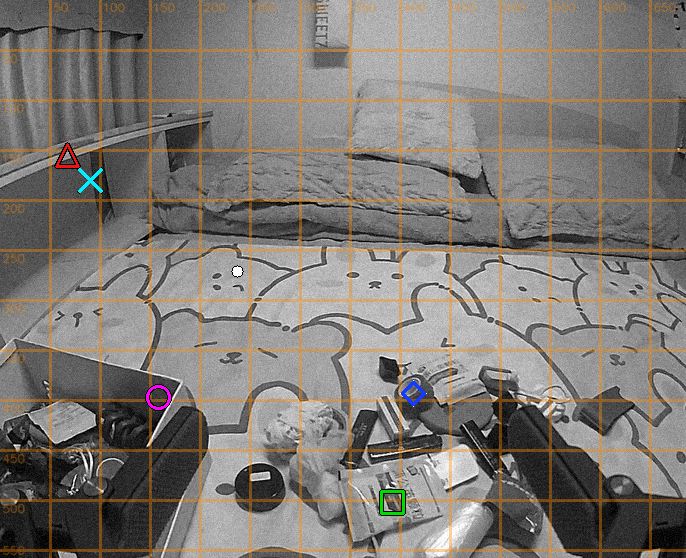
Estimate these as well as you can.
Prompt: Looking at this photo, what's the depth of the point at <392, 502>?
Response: The depth is 27.7 cm.

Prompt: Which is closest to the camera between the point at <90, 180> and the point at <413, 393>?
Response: The point at <413, 393> is closest.

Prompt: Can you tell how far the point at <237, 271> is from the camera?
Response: About 71.2 cm from the camera.

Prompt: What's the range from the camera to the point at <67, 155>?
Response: Around 52.8 cm.

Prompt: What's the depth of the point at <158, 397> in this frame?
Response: I'd say 28.4 cm.

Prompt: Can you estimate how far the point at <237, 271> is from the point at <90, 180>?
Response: Estimated: 67.0 cm.

